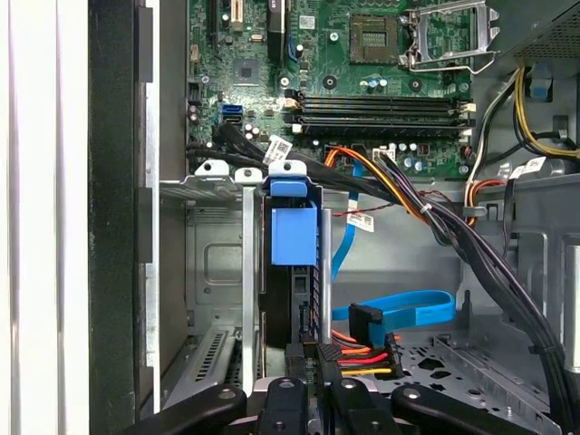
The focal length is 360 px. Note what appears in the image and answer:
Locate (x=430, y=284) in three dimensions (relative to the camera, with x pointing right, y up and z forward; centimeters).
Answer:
(13.1, -5.7, 33.2)

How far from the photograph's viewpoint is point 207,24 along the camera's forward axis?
30.0 cm

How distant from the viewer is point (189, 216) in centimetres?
31.3

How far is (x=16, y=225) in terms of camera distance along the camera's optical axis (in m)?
0.314

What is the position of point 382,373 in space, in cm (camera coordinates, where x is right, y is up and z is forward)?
(4.5, -7.2, 17.1)

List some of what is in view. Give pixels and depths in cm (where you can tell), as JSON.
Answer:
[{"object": "disk", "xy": [290, 309], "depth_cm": 17.8}, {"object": "blue data cable", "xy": [408, 313]}, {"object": "metal drive cage", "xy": [248, 272], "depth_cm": 16.7}]

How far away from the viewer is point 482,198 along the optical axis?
11.44 inches

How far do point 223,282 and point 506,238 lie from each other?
0.223m

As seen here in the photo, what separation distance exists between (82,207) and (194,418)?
0.924 ft

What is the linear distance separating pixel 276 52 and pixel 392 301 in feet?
0.636

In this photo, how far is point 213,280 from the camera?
1.035ft

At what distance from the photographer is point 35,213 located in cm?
31.5

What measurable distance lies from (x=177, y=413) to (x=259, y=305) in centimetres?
8.6

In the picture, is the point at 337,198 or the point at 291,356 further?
the point at 337,198

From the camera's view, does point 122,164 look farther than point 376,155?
No

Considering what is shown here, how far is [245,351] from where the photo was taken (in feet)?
0.553

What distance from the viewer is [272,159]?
9.36 inches

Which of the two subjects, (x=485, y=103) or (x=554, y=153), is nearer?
(x=554, y=153)
